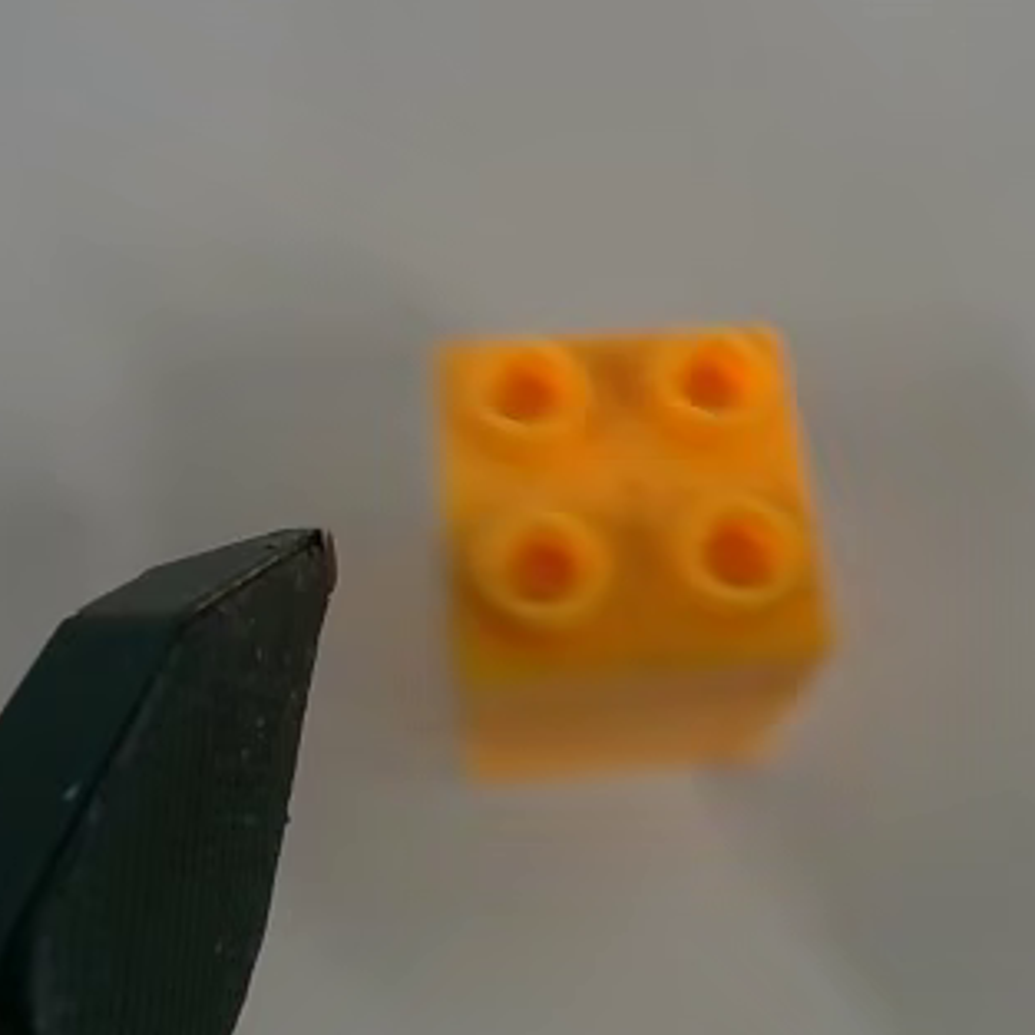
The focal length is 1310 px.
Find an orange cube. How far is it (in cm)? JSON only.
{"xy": [636, 560], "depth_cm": 11.0}
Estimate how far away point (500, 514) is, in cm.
11.1
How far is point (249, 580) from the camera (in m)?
0.09
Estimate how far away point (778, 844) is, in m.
0.13
